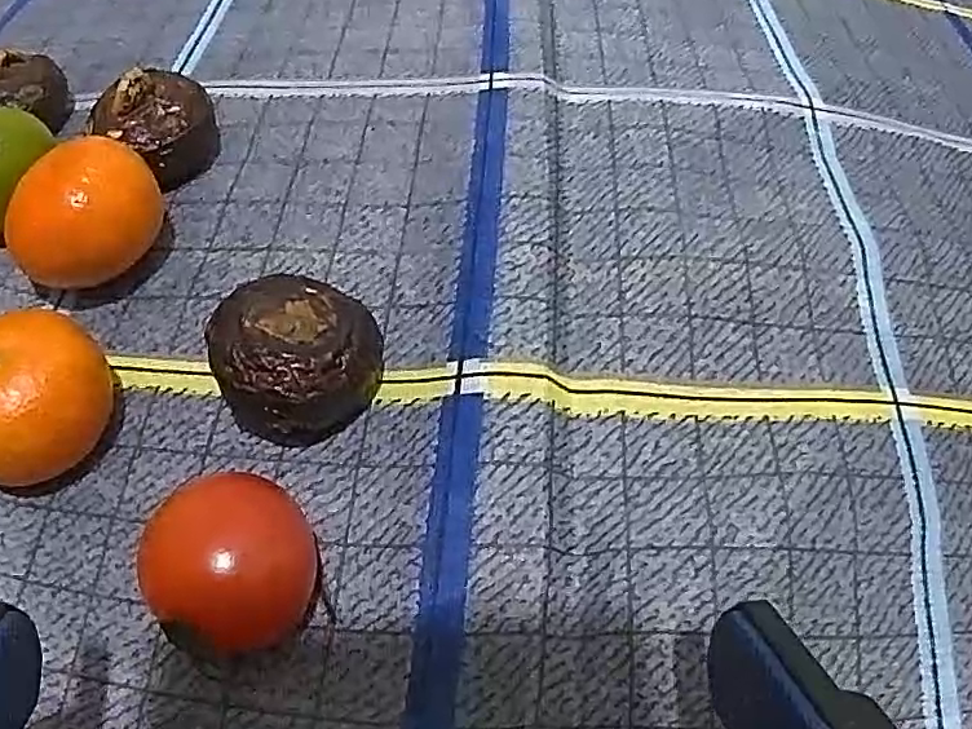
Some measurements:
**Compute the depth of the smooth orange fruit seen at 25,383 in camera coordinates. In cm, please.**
It's about 14.6 cm away.

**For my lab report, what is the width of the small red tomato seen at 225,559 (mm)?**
30 mm or so.

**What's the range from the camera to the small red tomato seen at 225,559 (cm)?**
Looks like 12.3 cm.

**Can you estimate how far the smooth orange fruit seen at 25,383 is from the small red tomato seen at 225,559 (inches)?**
Looks like 2.3 in.

